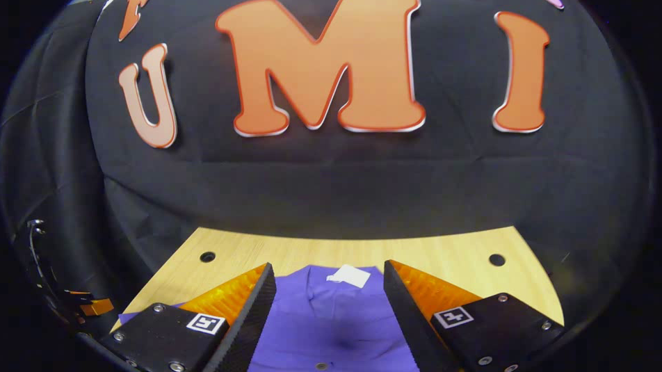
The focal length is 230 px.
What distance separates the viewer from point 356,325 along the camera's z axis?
0.36m

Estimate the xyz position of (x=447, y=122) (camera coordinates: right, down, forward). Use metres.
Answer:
(0.216, -0.128, 0.358)

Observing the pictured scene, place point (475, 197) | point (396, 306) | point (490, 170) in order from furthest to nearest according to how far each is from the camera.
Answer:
point (475, 197) → point (490, 170) → point (396, 306)

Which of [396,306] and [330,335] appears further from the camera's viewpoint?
[330,335]

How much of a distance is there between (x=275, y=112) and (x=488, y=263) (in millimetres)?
674

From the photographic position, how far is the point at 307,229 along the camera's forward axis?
2.028 ft

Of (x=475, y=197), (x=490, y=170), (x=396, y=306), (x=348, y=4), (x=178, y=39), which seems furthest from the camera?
(x=475, y=197)

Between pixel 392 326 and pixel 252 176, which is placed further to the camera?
pixel 252 176

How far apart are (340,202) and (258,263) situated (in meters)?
0.30

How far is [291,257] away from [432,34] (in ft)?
2.18

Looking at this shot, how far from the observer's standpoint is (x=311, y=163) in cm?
45.1

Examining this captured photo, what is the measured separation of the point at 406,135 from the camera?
38.5cm

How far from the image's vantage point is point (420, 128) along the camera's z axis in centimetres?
37.3

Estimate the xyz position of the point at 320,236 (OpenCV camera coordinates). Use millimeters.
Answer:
(-28, 168, 639)

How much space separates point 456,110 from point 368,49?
19.9cm

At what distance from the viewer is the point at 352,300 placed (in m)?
0.43

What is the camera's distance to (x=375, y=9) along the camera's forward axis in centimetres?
23.8

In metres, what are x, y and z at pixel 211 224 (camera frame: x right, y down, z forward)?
(-0.392, 0.149, 0.656)

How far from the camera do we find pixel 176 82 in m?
0.35

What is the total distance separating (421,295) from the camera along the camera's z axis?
0.10 metres

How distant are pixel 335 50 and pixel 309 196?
0.36 m

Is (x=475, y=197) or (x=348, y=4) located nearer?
(x=348, y=4)

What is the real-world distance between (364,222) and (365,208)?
60 millimetres
